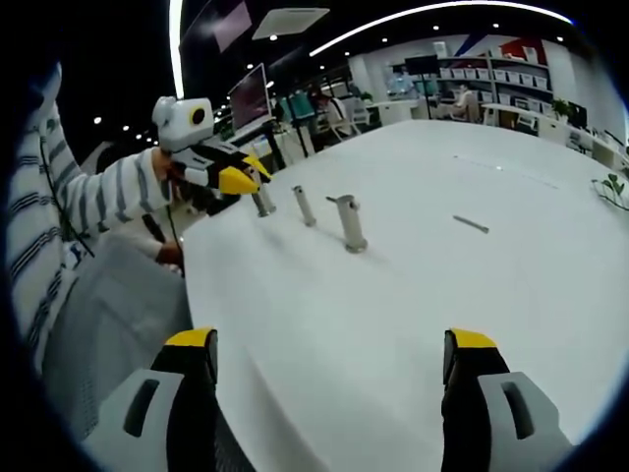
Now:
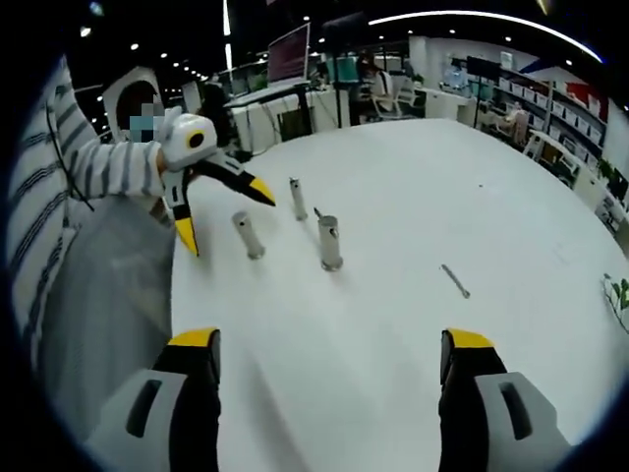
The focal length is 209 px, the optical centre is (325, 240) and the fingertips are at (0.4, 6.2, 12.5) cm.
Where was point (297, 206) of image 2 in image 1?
[304, 213]
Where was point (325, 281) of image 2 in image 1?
[355, 262]
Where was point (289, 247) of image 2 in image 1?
[306, 246]
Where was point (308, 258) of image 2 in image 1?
[330, 249]
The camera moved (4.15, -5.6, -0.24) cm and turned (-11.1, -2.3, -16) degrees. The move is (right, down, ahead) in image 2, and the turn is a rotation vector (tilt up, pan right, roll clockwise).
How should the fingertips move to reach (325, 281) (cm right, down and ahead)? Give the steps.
Match in image 1: (355, 262)
Lens distortion: small
Corrected for the turn = (355, 262) rotated by (11.1, 2.3, 16) degrees = (362, 231)
Shift in y = 231 - 281 = -50 px
Pixels from centre = 231 - 240 = -9 px
Depth = (focal length * move down - pixels from centre * move ahead) / shift = (209 * (-5.6) - (-9) * (-0.24)) / (-50) = (-1170.4 - 2.16) / (-50) = -1172.56 / (-50) = 23.5 cm
Right of the camera = (x - centre x) * depth / focal length = (325 - 325) * 23.5 / 209 = 0.0 cm
Down from the camera = (y - centre y) * depth / focal length = (281 - 240) * 23.5 / 209 = 4.6 cm
From the fingertips = (right, down, depth) - fingertips = (0.0, 4.6, 23.5) - (0.4, 6.2, 12.5) = (-0.4, -1.6, 11.0) cm
Between the fingers? no
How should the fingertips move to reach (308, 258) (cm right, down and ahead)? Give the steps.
Match in image 1: (330, 249)
Lens distortion: small
Corrected for the turn = (330, 249) rotated by (11.1, 2.3, 16) degrees = (341, 211)
Shift in y = 211 - 258 = -47 px
Pixels from centre = 211 - 240 = -29 px
Depth = (focal length * move down - pixels from centre * move ahead) / shift = (209 * (-5.6) - (-29) * (-0.24)) / (-47) = (-1170.4 - 6.96) / (-47) = -1177.36 / (-47) = 25.1 cm
Right of the camera = (x - centre x) * depth / focal length = (308 - 325) * 25.1 / 209 = -2.0 cm
Down from the camera = (y - centre y) * depth / focal length = (258 - 240) * 25.1 / 209 = 2.2 cm
From the fingertips = (right, down, depth) - fingertips = (-2.0, 2.2, 25.1) - (0.4, 6.2, 12.5) = (-2.4, -4.0, 12.6) cm
Between the fingers? no
